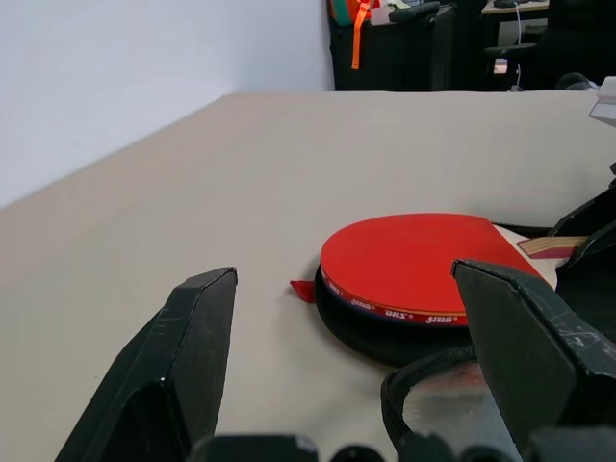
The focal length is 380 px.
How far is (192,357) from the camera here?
0.069 meters

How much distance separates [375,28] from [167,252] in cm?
114.7

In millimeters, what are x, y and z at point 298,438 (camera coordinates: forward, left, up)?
(50, 1, -27)

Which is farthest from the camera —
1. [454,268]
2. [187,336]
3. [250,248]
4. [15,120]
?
[15,120]

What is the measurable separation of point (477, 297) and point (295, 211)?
0.299 metres

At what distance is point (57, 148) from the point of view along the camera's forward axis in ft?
1.938

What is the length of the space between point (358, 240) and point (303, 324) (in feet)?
0.270

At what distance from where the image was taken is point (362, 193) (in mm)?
398

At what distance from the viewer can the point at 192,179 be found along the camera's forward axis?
47.6cm

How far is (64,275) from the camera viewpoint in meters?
0.336

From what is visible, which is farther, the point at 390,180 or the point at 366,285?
the point at 390,180

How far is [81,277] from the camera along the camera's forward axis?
33.2 cm

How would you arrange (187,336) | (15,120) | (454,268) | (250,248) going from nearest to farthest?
(187,336) → (454,268) → (250,248) → (15,120)

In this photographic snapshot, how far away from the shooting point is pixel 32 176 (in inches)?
22.24

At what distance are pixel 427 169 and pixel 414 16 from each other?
3.007ft

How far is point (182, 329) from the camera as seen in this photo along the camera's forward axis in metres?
0.068

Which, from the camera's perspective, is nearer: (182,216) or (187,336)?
(187,336)

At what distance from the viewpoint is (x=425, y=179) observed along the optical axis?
1.344ft

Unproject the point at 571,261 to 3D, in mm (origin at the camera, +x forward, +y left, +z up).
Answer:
(263, -184, -20)

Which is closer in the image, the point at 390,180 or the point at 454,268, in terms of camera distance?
the point at 454,268

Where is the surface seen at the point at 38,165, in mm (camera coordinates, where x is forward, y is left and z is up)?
(570, 410, 103)

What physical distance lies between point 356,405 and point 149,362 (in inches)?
6.67

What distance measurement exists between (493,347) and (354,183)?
0.347 m
